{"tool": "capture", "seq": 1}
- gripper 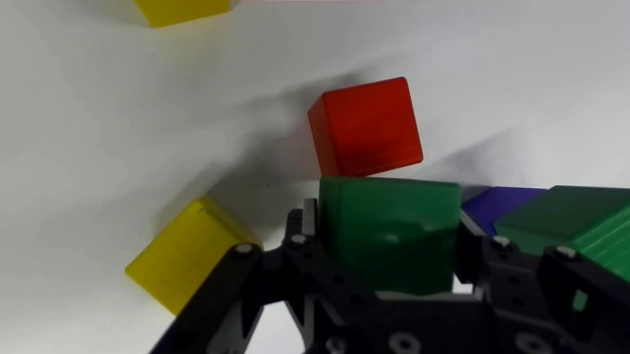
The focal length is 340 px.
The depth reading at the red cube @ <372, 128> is 0.185m.
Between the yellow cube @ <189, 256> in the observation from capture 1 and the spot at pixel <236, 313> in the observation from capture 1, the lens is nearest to the spot at pixel <236, 313> in the observation from capture 1.
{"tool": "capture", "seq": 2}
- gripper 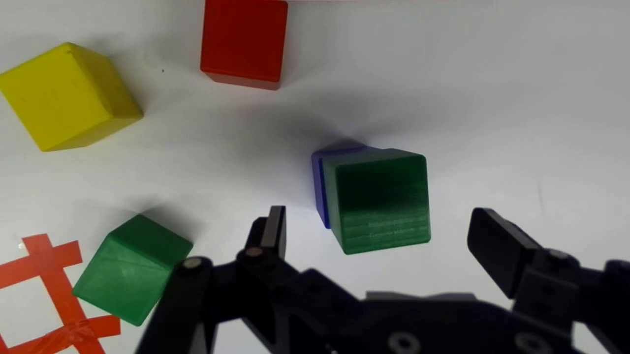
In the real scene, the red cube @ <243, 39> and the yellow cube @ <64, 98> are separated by 0.113m, point to point.
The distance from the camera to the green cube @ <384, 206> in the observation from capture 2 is 0.179m.
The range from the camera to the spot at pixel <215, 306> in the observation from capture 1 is 0.089m.
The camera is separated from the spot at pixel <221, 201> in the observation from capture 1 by 0.218m.
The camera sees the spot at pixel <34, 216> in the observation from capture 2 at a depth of 0.257m.
